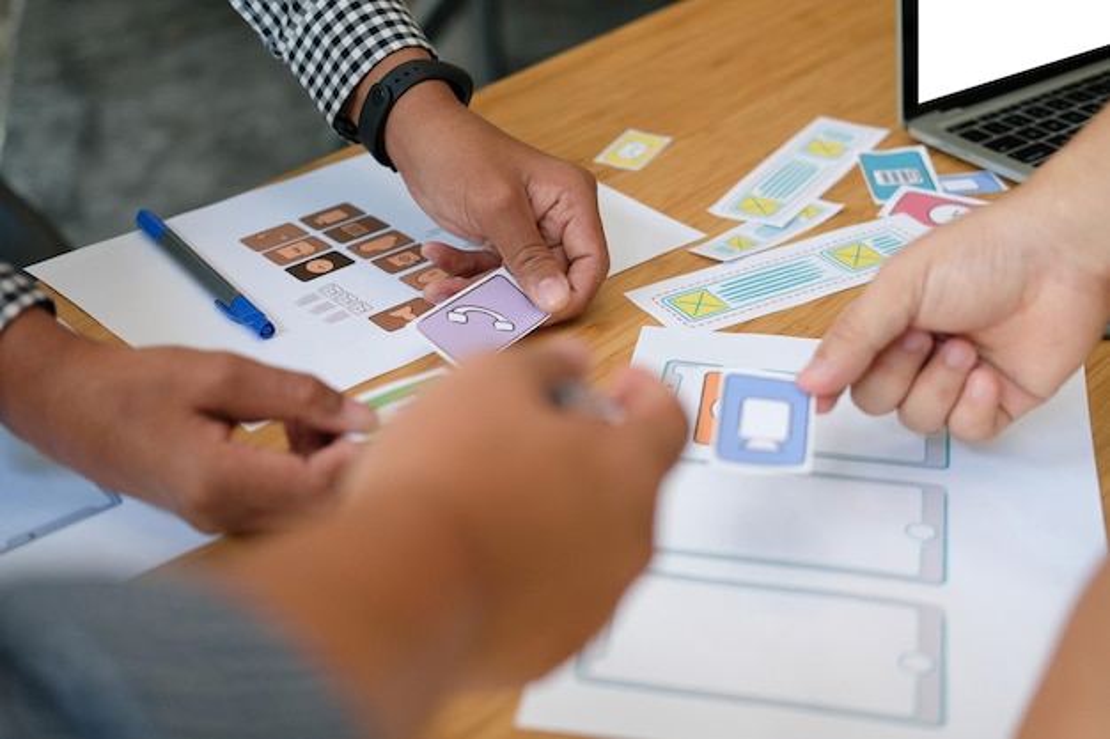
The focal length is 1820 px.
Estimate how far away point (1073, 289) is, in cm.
85.5
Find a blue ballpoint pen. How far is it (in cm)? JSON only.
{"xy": [206, 275], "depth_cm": 98.9}
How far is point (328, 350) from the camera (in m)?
0.94
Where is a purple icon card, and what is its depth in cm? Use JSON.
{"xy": [481, 319], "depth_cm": 94.1}
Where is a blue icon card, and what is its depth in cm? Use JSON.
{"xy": [765, 422], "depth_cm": 83.5}
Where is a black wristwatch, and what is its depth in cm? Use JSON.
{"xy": [394, 93], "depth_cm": 103.8}
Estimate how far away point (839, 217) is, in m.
1.04
